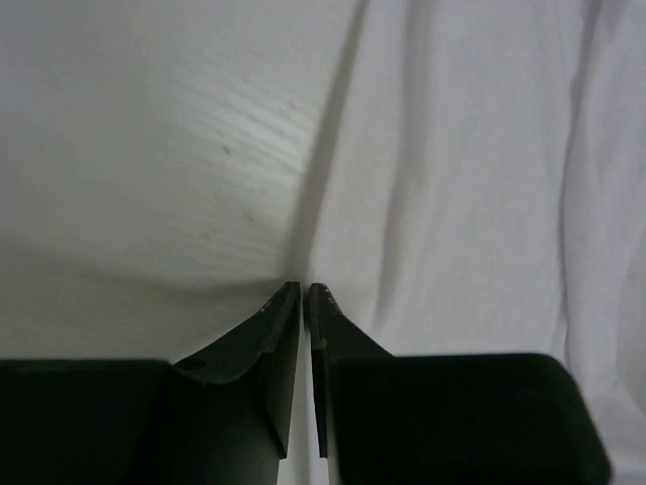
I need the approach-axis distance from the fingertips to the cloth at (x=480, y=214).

Roughly 49 mm

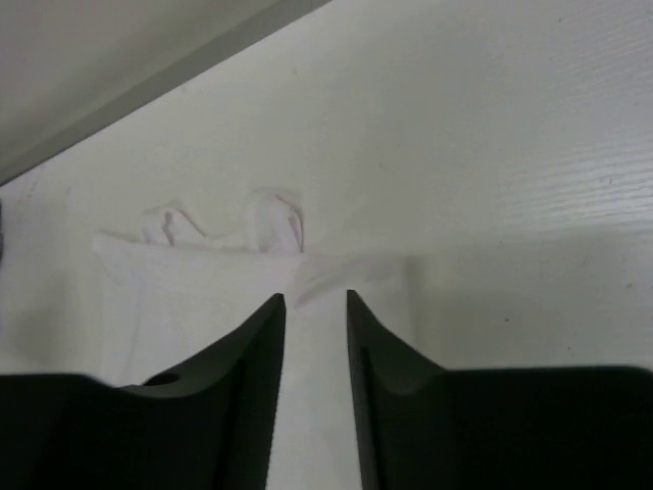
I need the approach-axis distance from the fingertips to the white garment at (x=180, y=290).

Roughly 109 mm

